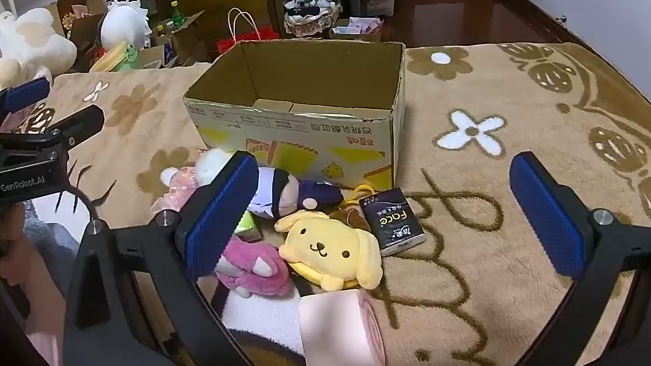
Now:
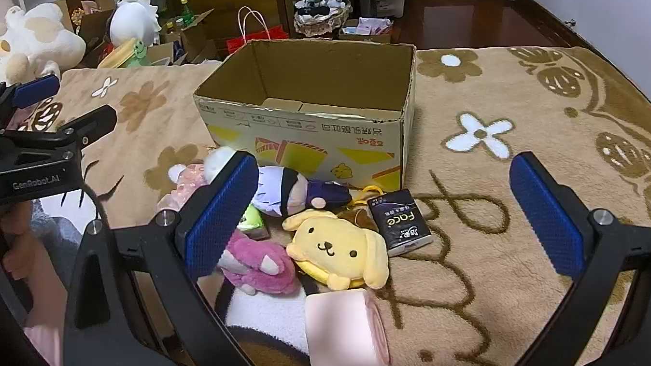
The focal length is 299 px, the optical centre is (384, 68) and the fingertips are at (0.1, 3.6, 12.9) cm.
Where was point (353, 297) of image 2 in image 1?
[347, 298]
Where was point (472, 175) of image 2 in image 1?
[465, 172]
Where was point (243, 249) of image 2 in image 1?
[235, 251]
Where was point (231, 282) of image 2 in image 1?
[225, 285]
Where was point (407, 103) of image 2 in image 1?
[397, 101]
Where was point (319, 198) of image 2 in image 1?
[311, 198]
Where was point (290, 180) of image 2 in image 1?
[281, 181]
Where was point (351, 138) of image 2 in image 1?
[341, 137]
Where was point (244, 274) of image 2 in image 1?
[237, 277]
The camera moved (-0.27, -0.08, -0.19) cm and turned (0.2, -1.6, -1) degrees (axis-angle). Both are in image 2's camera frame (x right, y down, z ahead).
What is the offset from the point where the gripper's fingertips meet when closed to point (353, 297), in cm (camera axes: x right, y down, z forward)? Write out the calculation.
In image 1: (347, 298)
Lens distortion: too large to triangulate
Depth by eye ≈ 17.7 cm
Right of the camera ≈ -2.4 cm
Down from the camera ≈ 17.5 cm
Offset = (right, down, depth) − fingertips = (-2.4, 17.5, 17.7) − (0.1, 3.6, 12.9) = (-2.5, 13.9, 4.8) cm
Is that point where the fingertips would close? no
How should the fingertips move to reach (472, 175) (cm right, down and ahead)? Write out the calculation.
In image 1: (465, 172)
Lens distortion: small
Corrected for the turn = (465, 172) rotated by (-0.2, 1.6, 1) degrees = (472, 175)
Shift in x = 472 − 472 = 0 px, too small to triangulate
Depth by eye ≈ 31.9 cm
Right of the camera ≈ 10.1 cm
Down from the camera ≈ 12.4 cm
Offset = (right, down, depth) − fingertips = (10.1, 12.4, 31.9) − (0.1, 3.6, 12.9) = (10.0, 8.8, 19.0) cm
Is that point where the fingertips would close? no
